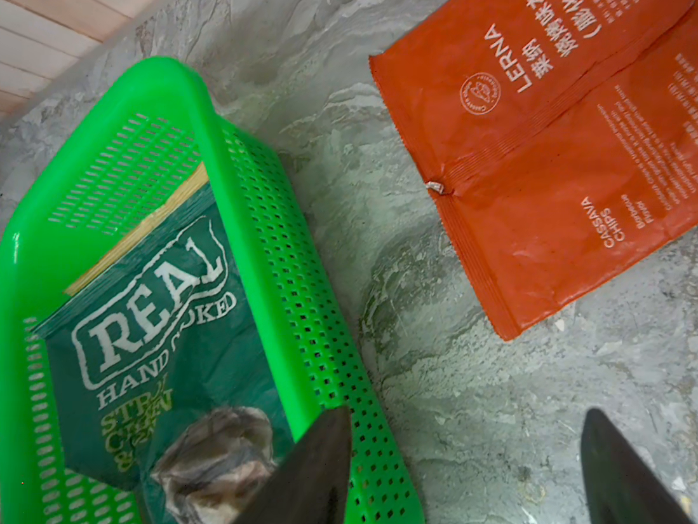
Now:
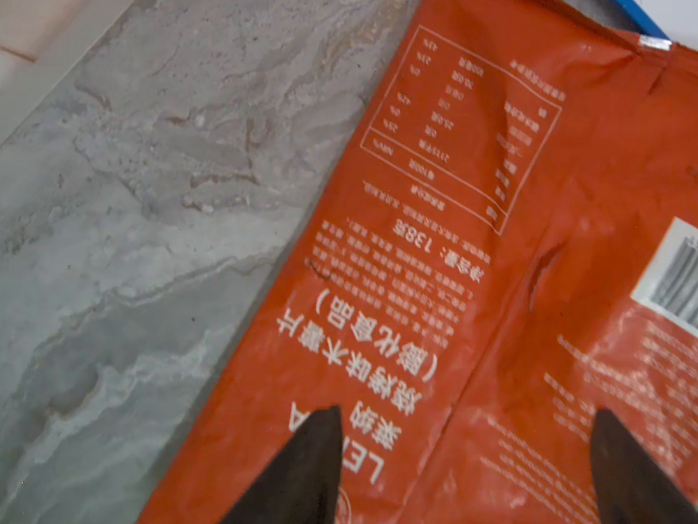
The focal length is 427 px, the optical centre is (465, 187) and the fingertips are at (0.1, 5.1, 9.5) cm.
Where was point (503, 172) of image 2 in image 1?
out of view
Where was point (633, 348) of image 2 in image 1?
out of view
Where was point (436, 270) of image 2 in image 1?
out of view
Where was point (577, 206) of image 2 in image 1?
out of view
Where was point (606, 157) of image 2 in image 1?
out of view
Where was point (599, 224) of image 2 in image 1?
out of view
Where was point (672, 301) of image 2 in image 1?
out of view
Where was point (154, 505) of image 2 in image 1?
[394, 47]
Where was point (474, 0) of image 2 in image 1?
out of view
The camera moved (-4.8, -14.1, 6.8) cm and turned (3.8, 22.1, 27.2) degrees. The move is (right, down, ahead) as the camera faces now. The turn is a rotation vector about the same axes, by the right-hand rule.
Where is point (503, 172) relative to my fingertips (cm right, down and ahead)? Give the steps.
Match in image 1: out of view, so can't triangulate
Depth ≈ 17.6 cm
Right of the camera = (x - centre x) · depth / focal length = (503 - 465) · 17.6 / 427 = 1.6 cm
Down from the camera = (y - centre y) · depth / focal length = (172 - 187) · 17.6 / 427 = -0.6 cm
Offset = (right, down, depth) - fingertips = (1.6, -0.6, 17.6) - (0.1, 5.1, 9.5) = (1.5, -5.7, 8.1) cm
If I closed now, would that point be between the fingertips? no
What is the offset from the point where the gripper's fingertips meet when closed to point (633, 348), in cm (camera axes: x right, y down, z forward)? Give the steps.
Match in image 1: out of view, so can't triangulate
Depth ≈ 16.1 cm
Right of the camera ≈ 6.4 cm
Down from the camera ≈ 5.7 cm
Offset = (right, down, depth) - fingertips = (6.4, 5.7, 16.1) - (0.1, 5.1, 9.5) = (6.3, 0.6, 6.6) cm
If I closed now, would that point be between the fingertips? no
